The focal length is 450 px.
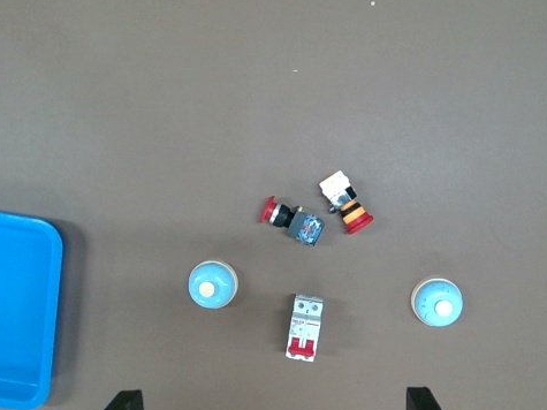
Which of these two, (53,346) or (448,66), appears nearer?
(448,66)

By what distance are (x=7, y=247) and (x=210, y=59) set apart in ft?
1.229

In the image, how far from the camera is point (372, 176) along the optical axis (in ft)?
1.885

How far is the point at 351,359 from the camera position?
58.5cm

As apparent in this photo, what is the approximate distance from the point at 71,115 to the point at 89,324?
283mm

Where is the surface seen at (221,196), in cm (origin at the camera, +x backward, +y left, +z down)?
(-59.6, 6.7, -1.1)

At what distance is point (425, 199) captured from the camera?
56.8 cm

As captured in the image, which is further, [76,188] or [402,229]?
[76,188]

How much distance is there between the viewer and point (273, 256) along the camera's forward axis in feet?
1.942

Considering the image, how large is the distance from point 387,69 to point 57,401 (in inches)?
25.22

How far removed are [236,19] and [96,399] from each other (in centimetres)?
55.0

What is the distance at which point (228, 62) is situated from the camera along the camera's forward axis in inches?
23.22

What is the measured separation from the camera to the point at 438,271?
56.9 cm

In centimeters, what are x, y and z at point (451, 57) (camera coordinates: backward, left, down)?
(-55.9, -22.6, -18.7)

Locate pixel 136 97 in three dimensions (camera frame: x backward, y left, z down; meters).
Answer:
(-0.604, 0.178, -0.140)

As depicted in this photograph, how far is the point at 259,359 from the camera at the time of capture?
0.598m

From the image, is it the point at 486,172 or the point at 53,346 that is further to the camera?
the point at 53,346

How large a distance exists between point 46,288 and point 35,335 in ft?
0.231

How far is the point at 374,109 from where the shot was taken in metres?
0.571

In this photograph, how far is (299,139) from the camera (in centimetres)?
58.3

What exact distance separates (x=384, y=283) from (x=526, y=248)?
191 mm
